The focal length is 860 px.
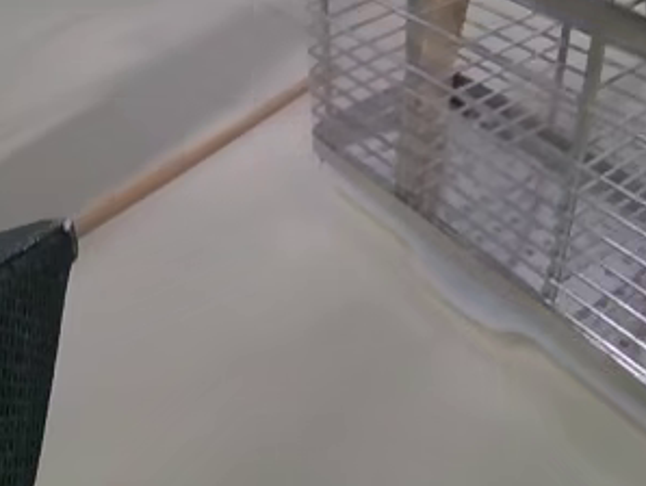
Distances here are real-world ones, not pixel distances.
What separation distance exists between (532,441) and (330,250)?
11.5cm

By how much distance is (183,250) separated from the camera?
1.195ft

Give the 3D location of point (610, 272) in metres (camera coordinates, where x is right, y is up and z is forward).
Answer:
(0.096, -0.010, 0.298)

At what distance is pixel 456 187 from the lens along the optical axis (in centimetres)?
33.4

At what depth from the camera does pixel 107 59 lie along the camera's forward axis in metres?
0.481

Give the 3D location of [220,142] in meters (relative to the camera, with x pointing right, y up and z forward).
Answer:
(-0.051, 0.050, 0.421)

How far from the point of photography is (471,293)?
1.112ft

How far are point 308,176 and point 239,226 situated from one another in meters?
0.044

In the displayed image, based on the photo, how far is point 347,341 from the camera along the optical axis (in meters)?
0.327

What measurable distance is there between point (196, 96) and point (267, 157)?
0.221 ft

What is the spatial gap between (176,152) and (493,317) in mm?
174

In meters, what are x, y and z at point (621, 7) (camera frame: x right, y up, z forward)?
(0.077, 0.061, 0.227)

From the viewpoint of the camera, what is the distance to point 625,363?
0.987ft

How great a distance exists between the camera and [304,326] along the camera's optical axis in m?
0.333

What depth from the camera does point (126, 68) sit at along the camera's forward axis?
0.475m

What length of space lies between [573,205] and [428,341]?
3.21 inches

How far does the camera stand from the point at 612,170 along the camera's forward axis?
27.9cm

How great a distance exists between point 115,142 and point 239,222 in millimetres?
91
